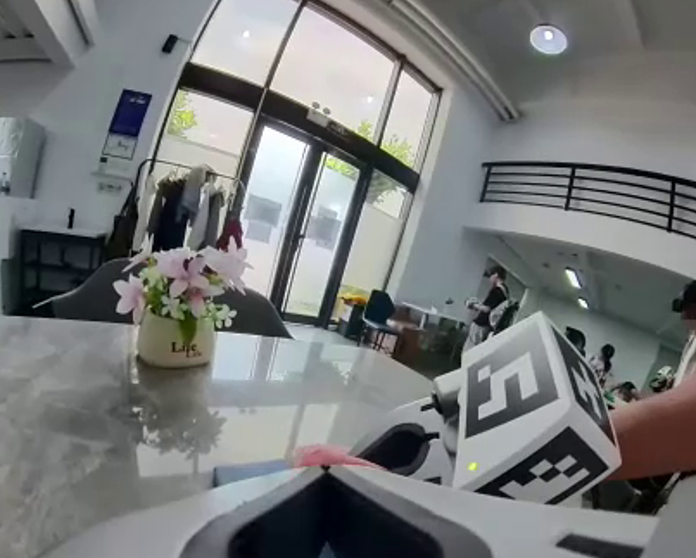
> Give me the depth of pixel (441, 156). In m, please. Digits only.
3.98
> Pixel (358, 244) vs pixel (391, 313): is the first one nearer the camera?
no
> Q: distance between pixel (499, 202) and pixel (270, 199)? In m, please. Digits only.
3.58
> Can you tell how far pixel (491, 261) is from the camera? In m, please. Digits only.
5.16
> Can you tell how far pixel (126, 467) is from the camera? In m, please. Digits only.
0.14
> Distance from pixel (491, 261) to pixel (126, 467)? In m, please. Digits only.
5.94
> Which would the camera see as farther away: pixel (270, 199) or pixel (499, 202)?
pixel (499, 202)
